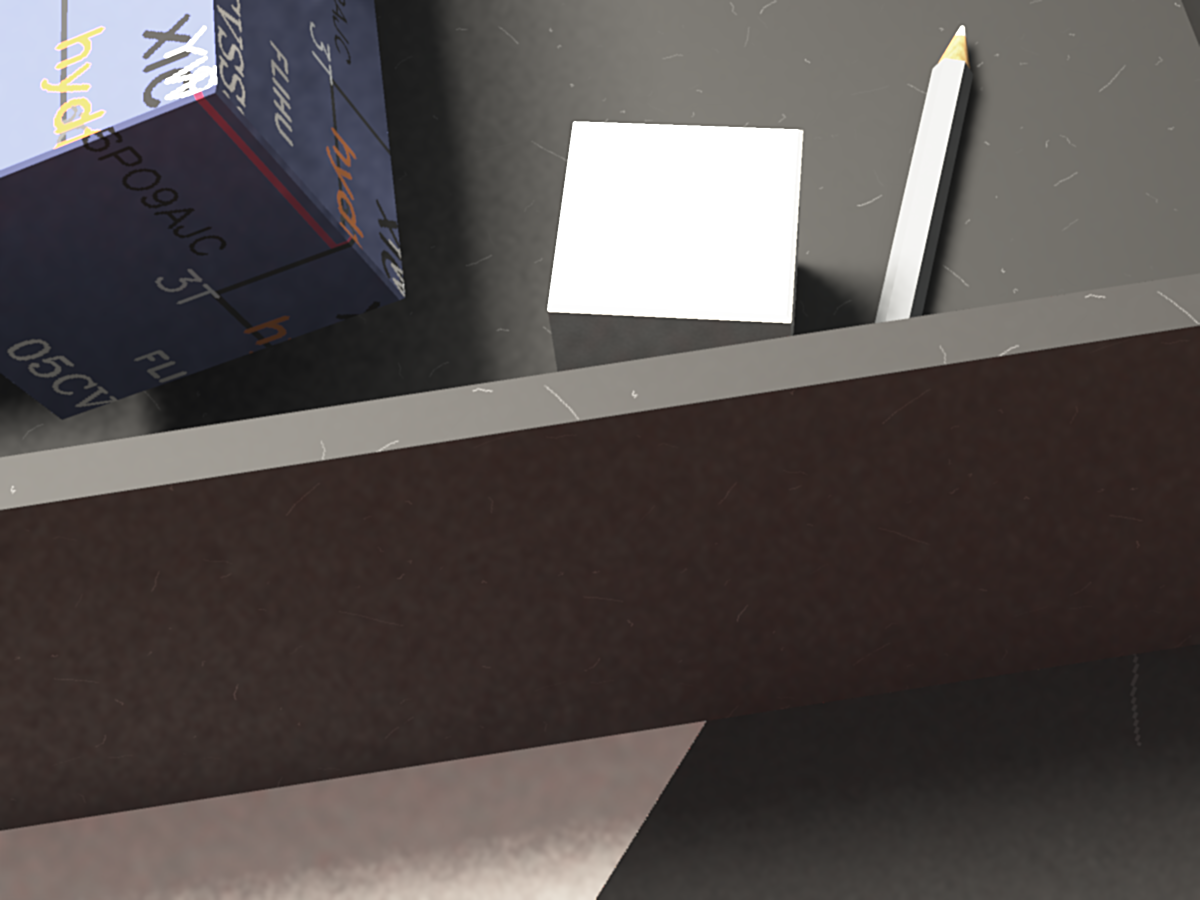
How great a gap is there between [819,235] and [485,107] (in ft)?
0.29

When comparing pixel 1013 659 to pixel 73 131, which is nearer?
pixel 73 131

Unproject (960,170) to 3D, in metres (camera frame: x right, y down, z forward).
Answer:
(0.082, -0.064, 0.433)

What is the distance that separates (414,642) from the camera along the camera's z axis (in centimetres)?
32.5

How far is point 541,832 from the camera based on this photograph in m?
0.36

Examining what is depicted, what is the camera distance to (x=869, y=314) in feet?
1.36

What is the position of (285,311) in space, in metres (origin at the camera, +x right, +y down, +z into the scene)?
(-0.060, -0.026, 0.363)

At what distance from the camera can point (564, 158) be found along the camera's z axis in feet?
1.45

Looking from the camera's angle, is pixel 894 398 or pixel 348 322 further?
pixel 348 322

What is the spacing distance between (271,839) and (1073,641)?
6.27 inches

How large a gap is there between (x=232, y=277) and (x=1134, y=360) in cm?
16.5

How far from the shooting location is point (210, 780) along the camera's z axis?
365 mm

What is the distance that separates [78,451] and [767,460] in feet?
0.33

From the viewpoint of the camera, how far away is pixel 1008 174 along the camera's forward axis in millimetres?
432

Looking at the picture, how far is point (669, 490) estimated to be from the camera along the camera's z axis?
29.1 centimetres

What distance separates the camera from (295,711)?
0.34m

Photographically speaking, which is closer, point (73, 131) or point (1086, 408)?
point (1086, 408)
